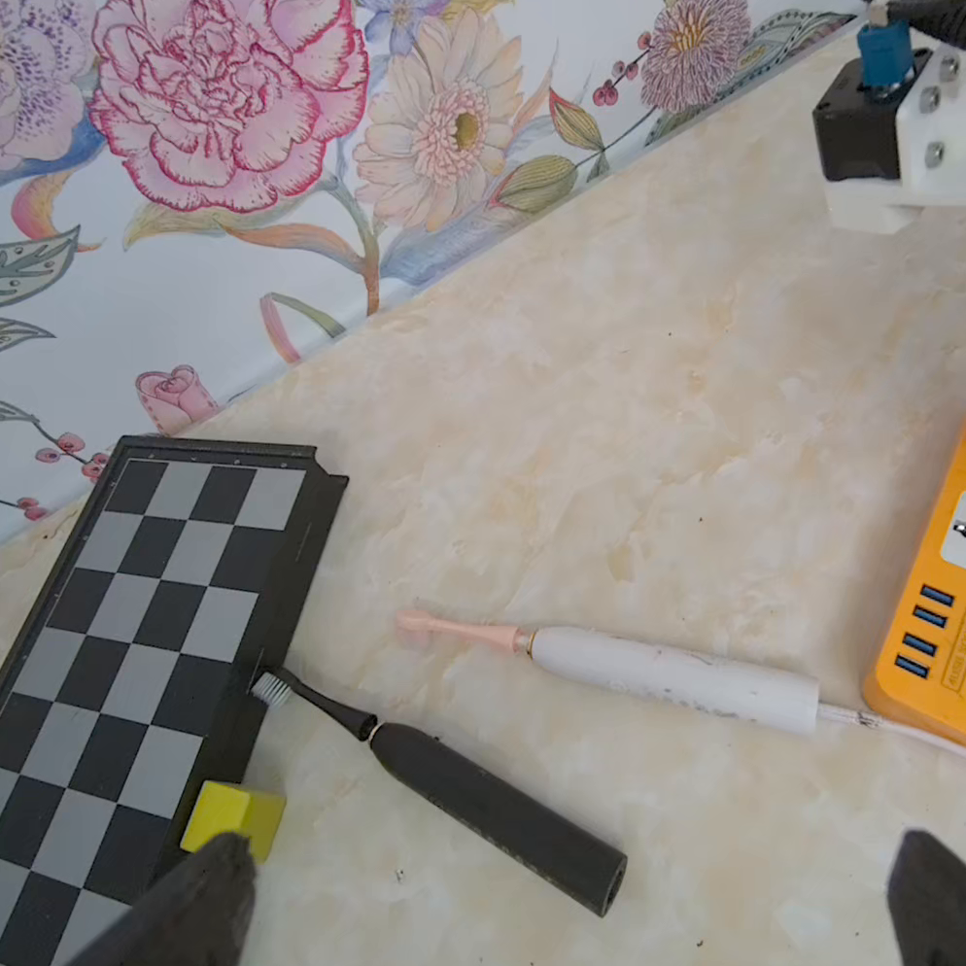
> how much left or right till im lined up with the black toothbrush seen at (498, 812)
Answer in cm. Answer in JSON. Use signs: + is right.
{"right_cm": -3.4}
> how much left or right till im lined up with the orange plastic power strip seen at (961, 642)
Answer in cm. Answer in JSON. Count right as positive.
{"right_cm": 15.6}
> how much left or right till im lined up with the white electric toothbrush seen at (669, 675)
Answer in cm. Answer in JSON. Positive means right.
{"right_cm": 4.3}
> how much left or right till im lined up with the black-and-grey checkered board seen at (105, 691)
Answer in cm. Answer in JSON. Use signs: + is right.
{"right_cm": -25.2}
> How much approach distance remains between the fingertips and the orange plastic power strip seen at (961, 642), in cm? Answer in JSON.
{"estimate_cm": 14.9}
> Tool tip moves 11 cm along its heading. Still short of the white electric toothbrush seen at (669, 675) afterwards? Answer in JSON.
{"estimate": true}
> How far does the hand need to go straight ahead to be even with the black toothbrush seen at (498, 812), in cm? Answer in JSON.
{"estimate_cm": 13.9}
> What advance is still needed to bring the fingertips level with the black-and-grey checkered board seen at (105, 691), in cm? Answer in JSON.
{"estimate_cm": 21.0}
